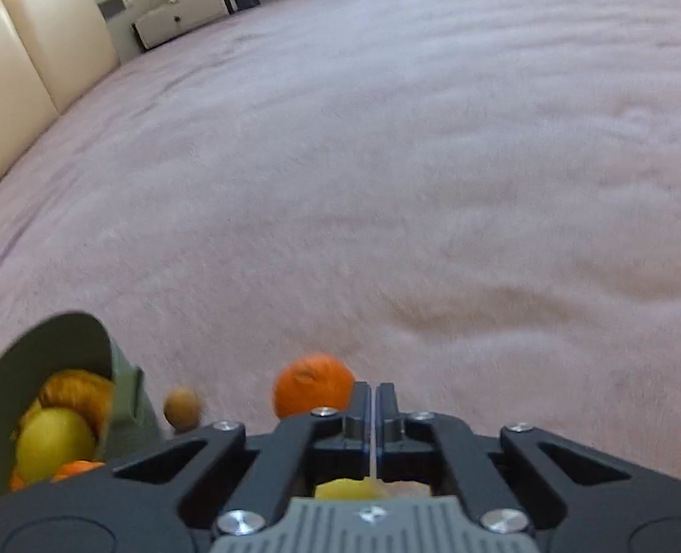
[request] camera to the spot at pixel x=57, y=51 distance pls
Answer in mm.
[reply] Somewhere near 1195 mm.
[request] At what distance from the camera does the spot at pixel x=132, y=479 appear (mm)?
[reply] 74 mm.
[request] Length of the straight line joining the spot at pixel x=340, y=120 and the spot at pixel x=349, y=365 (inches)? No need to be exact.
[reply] Just about 13 in.
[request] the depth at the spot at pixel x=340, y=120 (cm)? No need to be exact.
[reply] Somewhere near 51 cm.
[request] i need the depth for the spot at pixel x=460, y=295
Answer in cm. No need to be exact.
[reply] About 28 cm.
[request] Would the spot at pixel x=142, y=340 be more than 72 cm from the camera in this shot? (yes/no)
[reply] no
